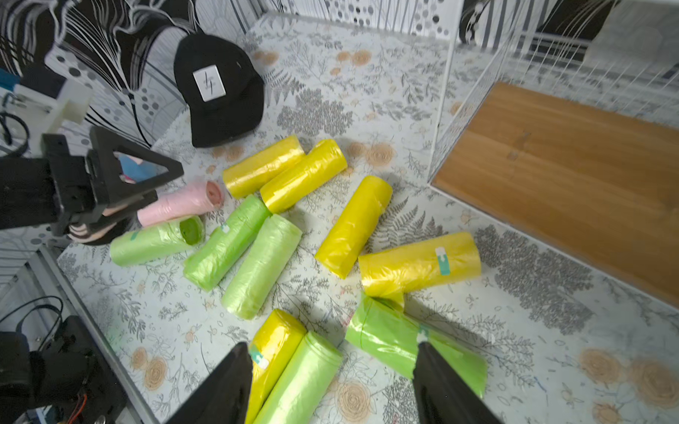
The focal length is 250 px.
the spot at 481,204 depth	0.327 m
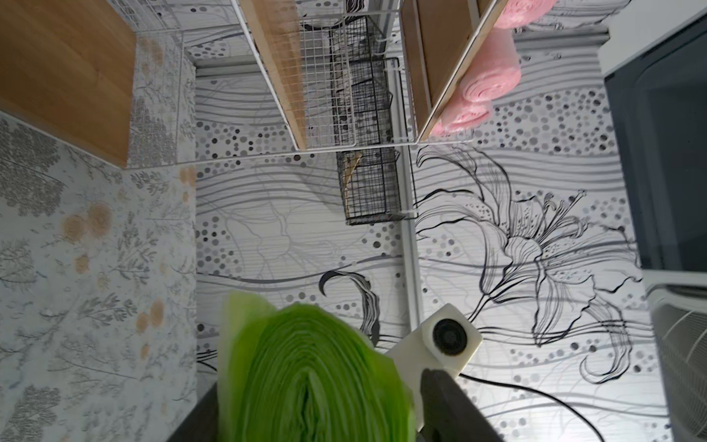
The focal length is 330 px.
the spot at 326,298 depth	0.717 m
